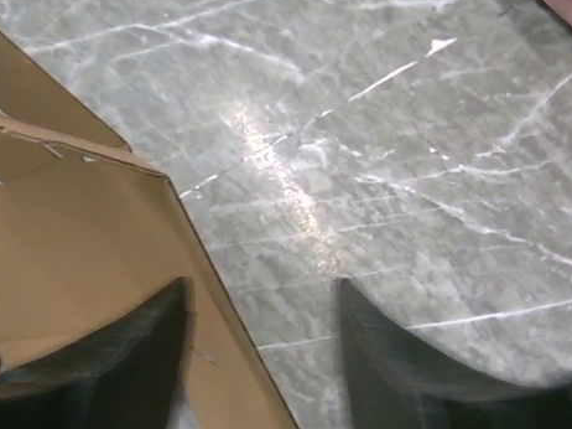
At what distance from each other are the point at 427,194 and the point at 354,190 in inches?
2.07

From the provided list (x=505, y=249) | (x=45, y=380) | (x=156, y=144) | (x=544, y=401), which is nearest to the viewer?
(x=544, y=401)

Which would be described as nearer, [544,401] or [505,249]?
[544,401]

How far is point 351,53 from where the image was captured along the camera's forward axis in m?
0.40

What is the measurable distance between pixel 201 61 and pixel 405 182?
19.5 centimetres

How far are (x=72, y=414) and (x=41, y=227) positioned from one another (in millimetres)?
232

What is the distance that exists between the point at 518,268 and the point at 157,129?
0.29 m

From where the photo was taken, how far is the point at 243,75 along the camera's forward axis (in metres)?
0.40

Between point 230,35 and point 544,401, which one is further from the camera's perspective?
point 230,35

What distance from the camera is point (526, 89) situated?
0.37m

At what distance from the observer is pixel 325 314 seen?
337mm

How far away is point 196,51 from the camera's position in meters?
0.41

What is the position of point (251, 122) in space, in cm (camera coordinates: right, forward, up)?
(-2.7, 38.5, 7.2)

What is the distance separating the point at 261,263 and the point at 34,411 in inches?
11.76

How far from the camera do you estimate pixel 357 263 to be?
1.132ft

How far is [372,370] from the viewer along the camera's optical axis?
0.269ft

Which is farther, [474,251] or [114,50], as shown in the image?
[114,50]

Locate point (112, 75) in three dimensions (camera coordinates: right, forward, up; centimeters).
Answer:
(-14.7, 41.1, 11.7)

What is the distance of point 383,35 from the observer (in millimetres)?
397

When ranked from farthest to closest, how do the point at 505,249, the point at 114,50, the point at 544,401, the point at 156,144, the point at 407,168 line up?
the point at 114,50 → the point at 156,144 → the point at 407,168 → the point at 505,249 → the point at 544,401

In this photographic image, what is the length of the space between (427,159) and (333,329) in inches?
5.61

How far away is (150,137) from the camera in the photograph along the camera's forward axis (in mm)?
390

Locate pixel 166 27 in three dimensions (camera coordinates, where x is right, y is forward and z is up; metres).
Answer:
(-0.103, 0.419, 0.160)
